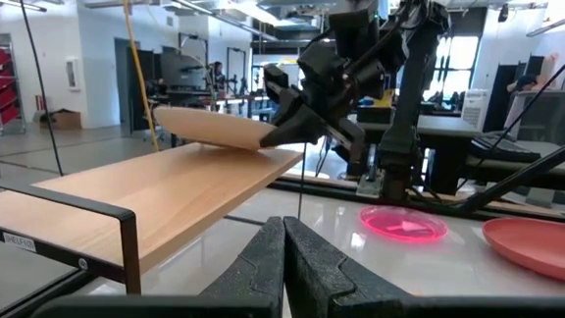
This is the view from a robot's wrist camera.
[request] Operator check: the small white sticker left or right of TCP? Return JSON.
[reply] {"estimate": "left"}
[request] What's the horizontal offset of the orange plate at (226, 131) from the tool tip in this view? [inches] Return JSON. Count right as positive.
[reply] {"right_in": -1.9}
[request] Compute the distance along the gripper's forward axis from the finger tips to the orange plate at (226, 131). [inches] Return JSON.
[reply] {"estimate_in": 12.2}
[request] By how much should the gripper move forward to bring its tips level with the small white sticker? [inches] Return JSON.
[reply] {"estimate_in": 3.7}
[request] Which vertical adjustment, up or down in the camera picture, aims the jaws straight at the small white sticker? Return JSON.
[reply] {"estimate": "down"}
